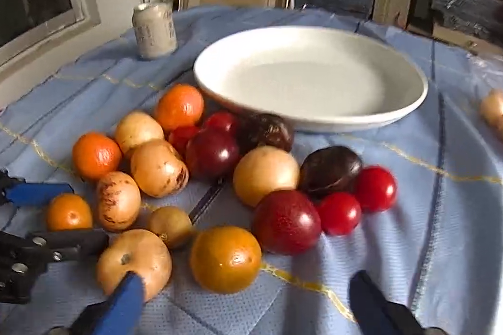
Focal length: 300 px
Input: Is the yellow-orange fruit seen at x=226, y=258's width under 60 mm?
(A) No
(B) Yes
Output: B
Input: Checking: how far is the yellow-orange fruit seen at x=226, y=258 from my camera right now?
(A) 269 mm
(B) 145 mm
(C) 500 mm
Output: B
